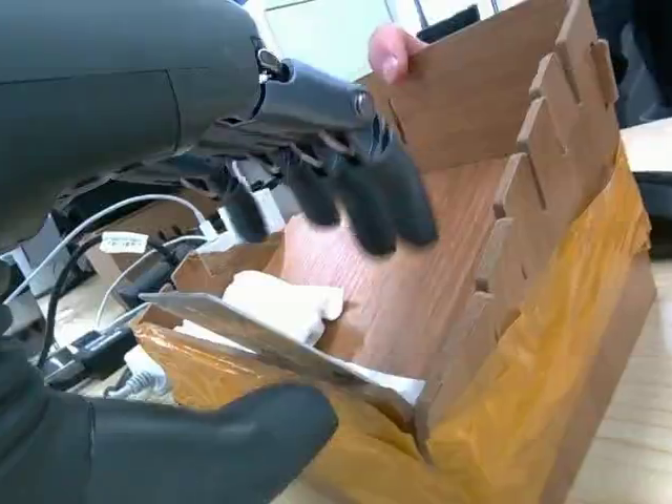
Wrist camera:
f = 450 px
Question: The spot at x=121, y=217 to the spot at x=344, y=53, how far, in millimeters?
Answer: 417 millimeters.

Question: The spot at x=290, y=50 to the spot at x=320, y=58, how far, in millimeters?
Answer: 34 millimeters.

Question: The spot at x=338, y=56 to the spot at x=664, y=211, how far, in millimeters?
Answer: 323 millimeters.

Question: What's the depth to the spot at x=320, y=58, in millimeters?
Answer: 421 millimeters.

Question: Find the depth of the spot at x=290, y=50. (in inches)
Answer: 15.7 inches.

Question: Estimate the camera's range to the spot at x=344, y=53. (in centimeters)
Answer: 44.4 centimeters.

